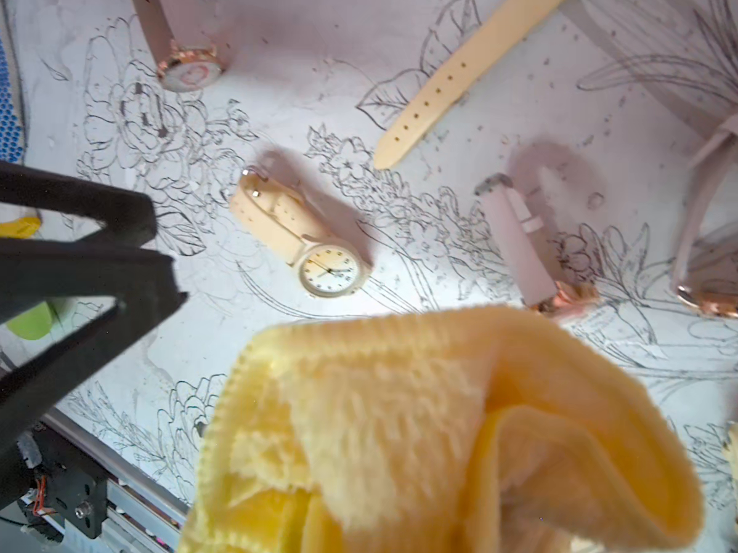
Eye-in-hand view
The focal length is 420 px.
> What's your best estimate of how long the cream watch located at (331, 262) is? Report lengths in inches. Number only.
3
